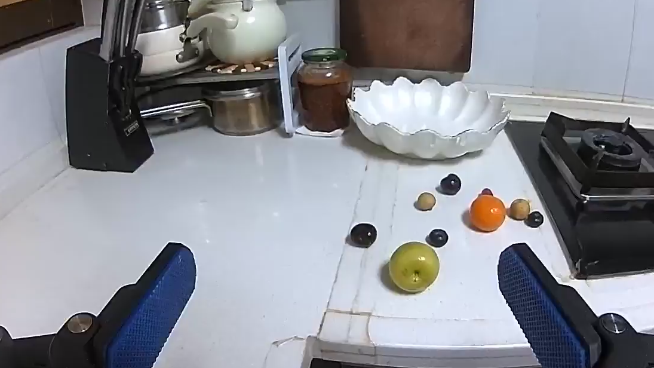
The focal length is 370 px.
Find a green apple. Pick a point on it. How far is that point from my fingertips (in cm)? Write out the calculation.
Where the fingertips would meet: at (345, 236), depth: about 13.1 cm
Green apple: at (415, 264), depth: about 31.7 cm
Forward = object depth - fingertip depth = 31.7 - 13.1 = 18.6 cm
Right of the fingertips: about 6.3 cm
Down from the fingertips: about 7.8 cm
Total distance = sqrt(forward^2 + right^2 + down^2) = sqrt(18.6^2 + 6.3^2 + 7.8^2) = 21.1 cm
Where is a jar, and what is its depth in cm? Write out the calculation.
Pixel: (325, 76)
Edges: (298, 89), (350, 89)
Size in the image = 350 - 298 = 52 px
Actual size: about 9.3 cm
Distance from the camera = focal length * actual size / size in the image = 370 * 9.3 / 52 = 66.2 cm
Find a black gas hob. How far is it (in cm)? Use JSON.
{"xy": [601, 229], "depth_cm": 37.3}
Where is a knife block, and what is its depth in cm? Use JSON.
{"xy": [106, 129], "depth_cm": 52.0}
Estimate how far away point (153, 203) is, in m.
0.477
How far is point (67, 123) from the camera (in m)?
0.525
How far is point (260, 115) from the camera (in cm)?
67.8
